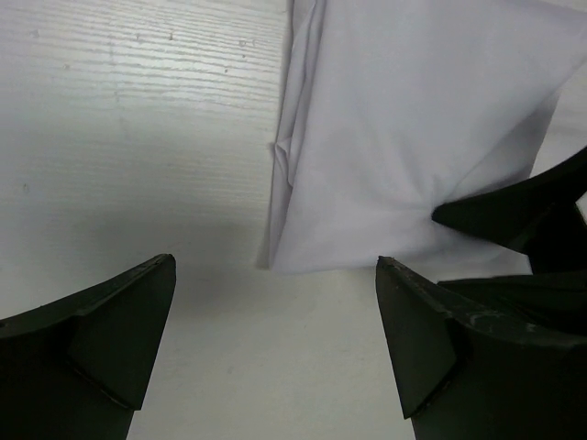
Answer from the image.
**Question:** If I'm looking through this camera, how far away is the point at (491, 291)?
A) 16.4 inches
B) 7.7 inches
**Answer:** B

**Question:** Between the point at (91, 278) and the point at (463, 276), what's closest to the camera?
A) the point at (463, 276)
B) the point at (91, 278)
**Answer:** B

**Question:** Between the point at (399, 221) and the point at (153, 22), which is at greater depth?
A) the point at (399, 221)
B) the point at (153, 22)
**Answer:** A

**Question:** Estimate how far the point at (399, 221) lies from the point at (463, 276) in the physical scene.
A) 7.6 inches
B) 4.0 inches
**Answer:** B

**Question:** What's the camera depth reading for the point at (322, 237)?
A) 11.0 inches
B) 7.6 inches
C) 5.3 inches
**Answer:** A

